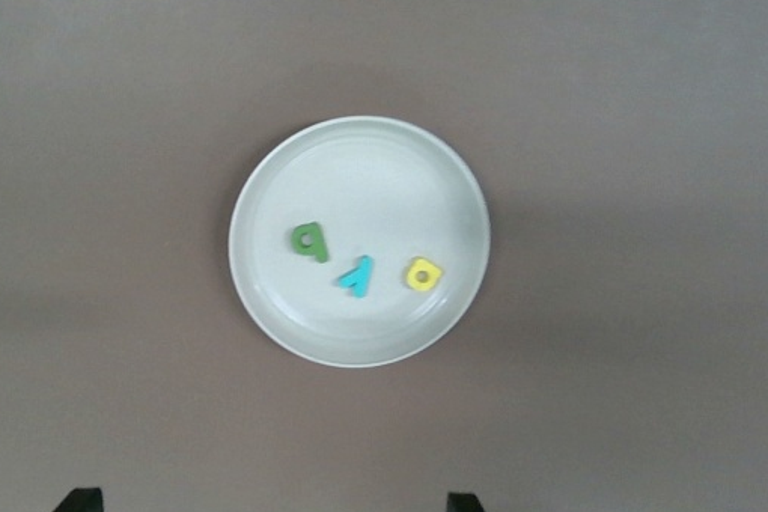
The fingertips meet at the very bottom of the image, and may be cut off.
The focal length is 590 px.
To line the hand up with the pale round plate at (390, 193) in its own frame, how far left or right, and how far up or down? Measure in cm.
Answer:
right by 7.0 cm / up by 10.3 cm
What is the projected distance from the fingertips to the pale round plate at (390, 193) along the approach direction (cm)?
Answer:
30.3 cm
